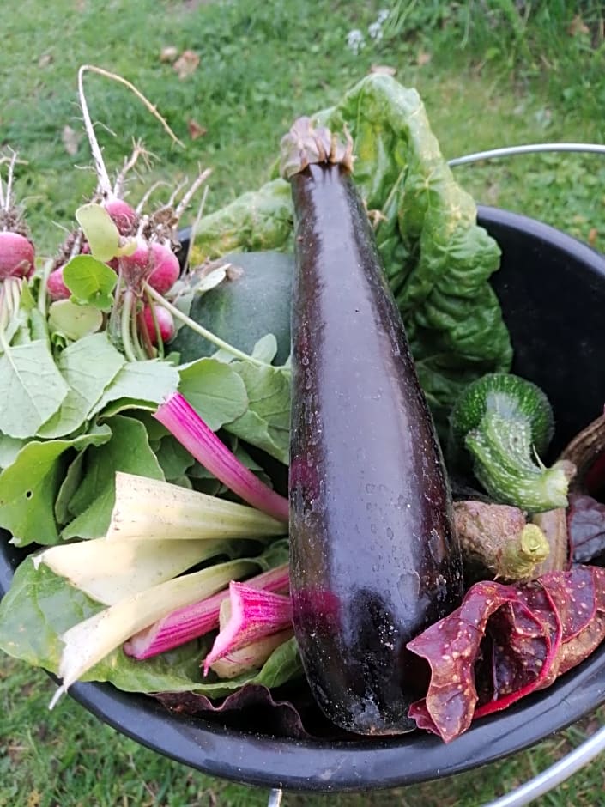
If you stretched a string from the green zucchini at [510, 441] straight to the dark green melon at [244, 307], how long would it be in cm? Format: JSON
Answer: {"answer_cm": 14.7}
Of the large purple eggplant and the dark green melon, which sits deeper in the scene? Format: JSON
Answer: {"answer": "dark green melon"}
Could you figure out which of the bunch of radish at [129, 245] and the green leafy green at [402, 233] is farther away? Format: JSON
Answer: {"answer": "green leafy green"}
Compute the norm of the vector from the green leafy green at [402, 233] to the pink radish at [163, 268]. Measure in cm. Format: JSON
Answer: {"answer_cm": 13.4}
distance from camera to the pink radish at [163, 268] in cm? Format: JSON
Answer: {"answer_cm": 59.0}
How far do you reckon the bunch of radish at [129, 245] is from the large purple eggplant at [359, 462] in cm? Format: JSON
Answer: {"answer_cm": 14.5}
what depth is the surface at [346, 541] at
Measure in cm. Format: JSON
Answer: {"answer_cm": 48.0}
